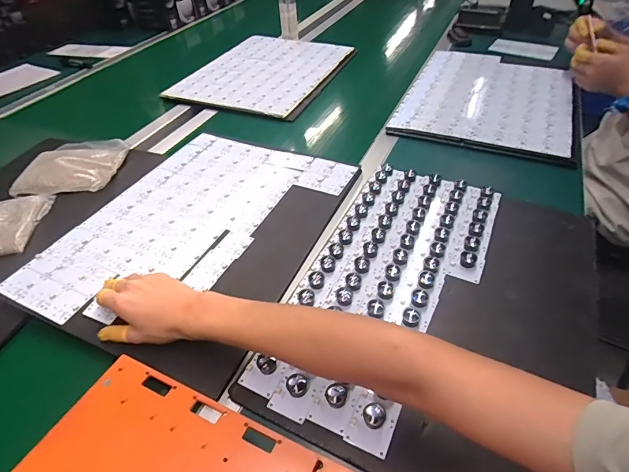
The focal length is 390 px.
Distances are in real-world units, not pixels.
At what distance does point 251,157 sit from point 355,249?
1.028 ft

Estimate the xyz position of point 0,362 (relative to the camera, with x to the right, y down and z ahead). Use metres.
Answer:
(-0.406, 0.163, 0.507)

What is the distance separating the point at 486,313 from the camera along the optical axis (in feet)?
1.718

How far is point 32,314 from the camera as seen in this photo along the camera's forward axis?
0.517 meters

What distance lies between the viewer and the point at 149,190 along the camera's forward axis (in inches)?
27.53

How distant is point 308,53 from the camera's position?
117.5 cm

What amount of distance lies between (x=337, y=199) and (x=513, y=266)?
0.943ft

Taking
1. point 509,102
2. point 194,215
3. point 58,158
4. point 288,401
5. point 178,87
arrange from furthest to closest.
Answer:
point 178,87 → point 509,102 → point 58,158 → point 194,215 → point 288,401

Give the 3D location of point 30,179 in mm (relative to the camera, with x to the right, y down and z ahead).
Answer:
(-527, -105, 729)

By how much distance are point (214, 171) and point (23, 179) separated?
1.165 feet

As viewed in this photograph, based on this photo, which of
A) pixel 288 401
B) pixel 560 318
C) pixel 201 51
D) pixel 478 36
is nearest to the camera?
pixel 288 401

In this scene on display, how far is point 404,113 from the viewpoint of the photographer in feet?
2.821

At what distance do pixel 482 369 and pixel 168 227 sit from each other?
506 mm

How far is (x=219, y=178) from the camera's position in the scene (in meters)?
0.721

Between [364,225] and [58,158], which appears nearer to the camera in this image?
[364,225]

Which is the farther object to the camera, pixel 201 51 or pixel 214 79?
pixel 201 51

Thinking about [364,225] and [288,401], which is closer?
[288,401]

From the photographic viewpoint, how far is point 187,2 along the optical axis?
1.462m

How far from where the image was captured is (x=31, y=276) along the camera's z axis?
55.6cm

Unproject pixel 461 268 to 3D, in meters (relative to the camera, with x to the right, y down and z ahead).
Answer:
(0.207, 0.045, 0.550)

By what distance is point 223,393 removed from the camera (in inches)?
17.52

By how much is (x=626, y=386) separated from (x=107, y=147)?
1.543 m

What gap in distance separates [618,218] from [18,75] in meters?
1.683
